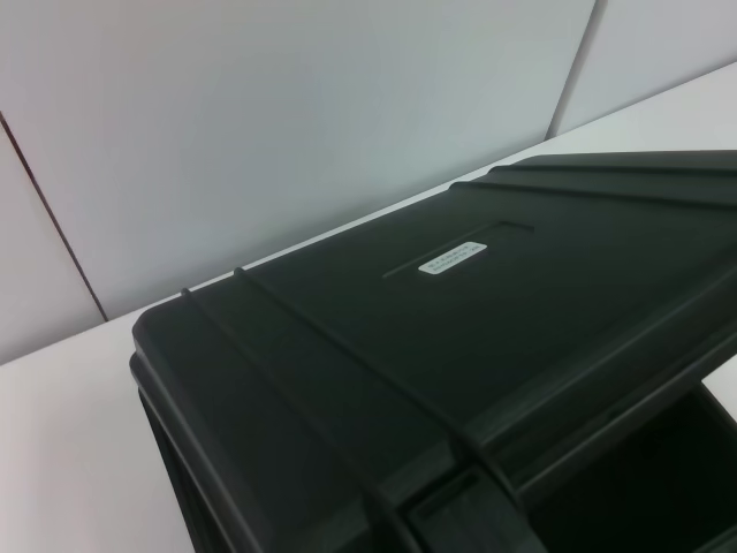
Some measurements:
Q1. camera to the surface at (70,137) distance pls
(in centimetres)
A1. 37.6 centimetres

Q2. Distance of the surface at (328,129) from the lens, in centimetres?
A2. 47.3 centimetres

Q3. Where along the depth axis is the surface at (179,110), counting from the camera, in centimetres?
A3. 40.0 centimetres

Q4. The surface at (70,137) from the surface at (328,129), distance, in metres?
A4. 0.165 metres

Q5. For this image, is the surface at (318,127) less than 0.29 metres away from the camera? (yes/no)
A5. no

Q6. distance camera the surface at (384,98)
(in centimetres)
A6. 48.2 centimetres

